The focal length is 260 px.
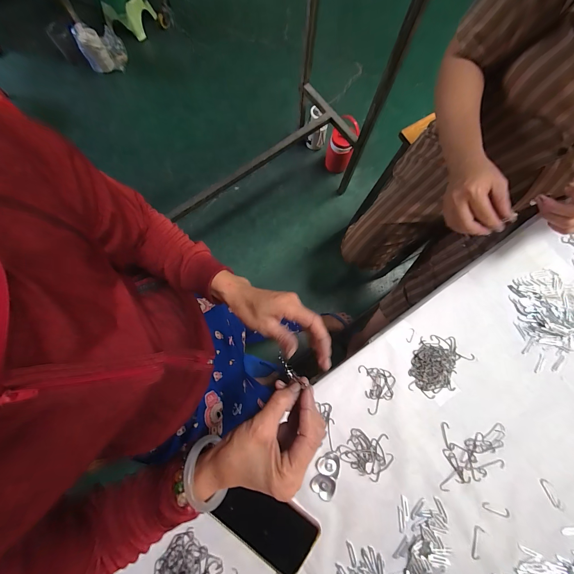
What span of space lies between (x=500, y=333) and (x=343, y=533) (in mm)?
402

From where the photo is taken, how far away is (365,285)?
128.8 centimetres

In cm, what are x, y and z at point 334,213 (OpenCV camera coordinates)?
(24.4, -37.8, 136.6)

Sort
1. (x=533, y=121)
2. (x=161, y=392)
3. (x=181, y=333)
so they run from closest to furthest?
(x=161, y=392)
(x=181, y=333)
(x=533, y=121)

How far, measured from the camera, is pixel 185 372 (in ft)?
1.29

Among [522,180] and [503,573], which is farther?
[522,180]

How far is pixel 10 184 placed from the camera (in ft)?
0.55

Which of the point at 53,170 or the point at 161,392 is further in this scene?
the point at 161,392

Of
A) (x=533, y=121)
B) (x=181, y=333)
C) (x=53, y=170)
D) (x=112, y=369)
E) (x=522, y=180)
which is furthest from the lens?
(x=522, y=180)

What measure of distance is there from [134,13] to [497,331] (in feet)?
6.12

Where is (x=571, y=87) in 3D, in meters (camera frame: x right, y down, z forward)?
(0.410, -0.288, 0.382)

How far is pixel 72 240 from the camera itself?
8.24 inches

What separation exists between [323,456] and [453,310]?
0.32 metres

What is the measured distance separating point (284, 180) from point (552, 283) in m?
1.20

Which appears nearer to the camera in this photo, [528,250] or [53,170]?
[53,170]

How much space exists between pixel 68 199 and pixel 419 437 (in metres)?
0.53

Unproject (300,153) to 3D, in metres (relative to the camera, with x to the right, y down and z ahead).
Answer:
(0.075, -0.730, 1.453)

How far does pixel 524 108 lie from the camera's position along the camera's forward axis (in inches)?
17.17

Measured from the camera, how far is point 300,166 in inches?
57.30

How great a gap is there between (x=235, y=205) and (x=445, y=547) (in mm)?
1361

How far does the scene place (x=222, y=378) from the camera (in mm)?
509

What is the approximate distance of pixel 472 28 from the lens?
0.41 metres

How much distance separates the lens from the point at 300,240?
133.2 cm
